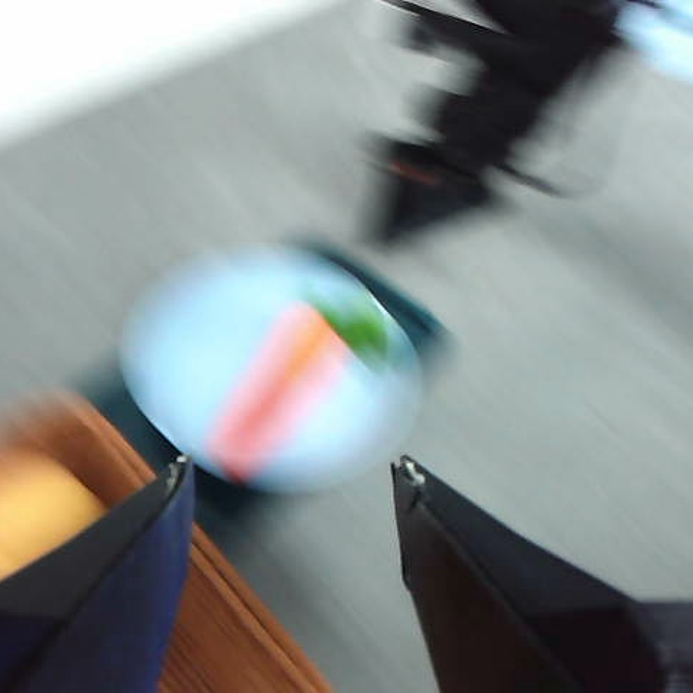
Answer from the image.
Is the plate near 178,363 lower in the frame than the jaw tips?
no
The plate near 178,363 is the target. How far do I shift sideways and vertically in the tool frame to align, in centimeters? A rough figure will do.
left 9 cm and down 12 cm
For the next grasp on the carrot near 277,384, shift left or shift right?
left
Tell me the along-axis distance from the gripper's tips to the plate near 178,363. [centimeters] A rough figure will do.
36 cm
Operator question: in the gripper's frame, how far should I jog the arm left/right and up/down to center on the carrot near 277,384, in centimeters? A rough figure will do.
left 1 cm and down 13 cm
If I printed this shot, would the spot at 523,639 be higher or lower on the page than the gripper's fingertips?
lower
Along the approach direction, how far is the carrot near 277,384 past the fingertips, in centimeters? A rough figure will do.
34 cm
